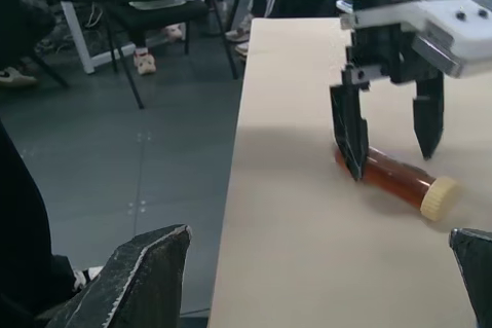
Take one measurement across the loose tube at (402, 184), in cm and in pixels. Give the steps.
Real size: about 7.0 cm
Endpoints: (364, 169), (453, 204)
Size in pixels = sqrt((453 - 364)^2 + (204 - 169)^2) = 96 px
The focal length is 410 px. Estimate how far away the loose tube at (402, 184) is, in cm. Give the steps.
Distance = focal length * real size / size in pixels = 410 * 7.0 / 96 = 29.9 cm
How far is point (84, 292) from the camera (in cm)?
6.5
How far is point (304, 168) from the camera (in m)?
0.34
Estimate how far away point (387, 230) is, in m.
0.29
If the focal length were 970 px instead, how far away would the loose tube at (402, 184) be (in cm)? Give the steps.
Distance = focal length * real size / size in pixels = 970 * 7.0 / 96 = 70.7 cm
